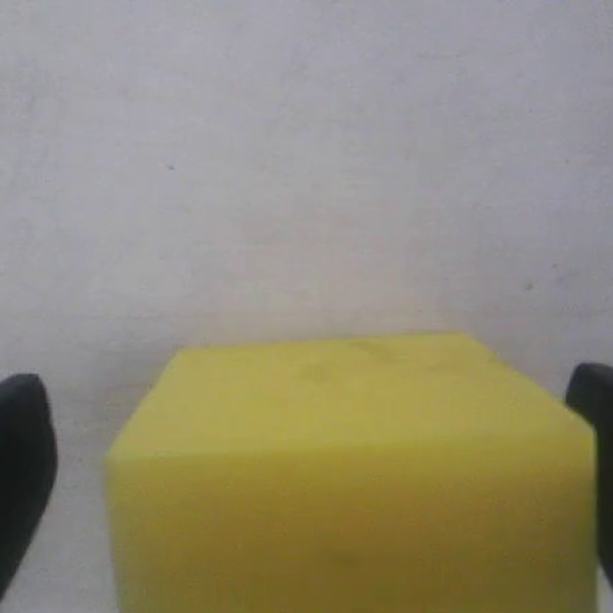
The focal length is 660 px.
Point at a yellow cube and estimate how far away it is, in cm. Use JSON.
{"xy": [386, 493], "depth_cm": 7.3}
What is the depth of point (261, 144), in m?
0.128
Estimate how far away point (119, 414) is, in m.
0.131
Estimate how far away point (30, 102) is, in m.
0.126
